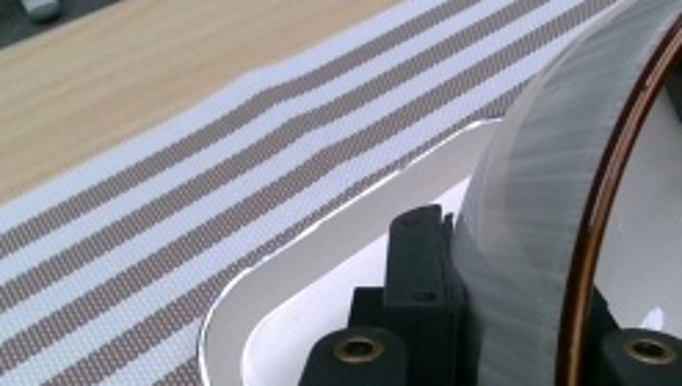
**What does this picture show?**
A close-up of a tabletop with a woven mat, a white dish with a grey, brown-rimmed item standing up in it, and black gripper parts in front.

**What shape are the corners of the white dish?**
Rounded

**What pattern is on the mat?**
Brown and white stripes

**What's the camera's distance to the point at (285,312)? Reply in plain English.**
Its depth is about 199 mm.

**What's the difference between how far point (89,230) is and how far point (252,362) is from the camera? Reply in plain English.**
That's about 47 mm.

